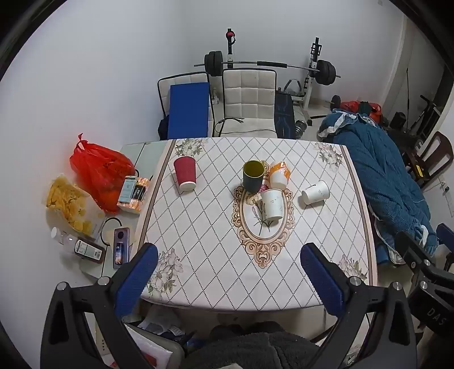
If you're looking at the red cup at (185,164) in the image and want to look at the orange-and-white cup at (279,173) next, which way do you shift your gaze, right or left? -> right
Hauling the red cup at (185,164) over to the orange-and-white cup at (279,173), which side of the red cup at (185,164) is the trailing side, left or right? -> left
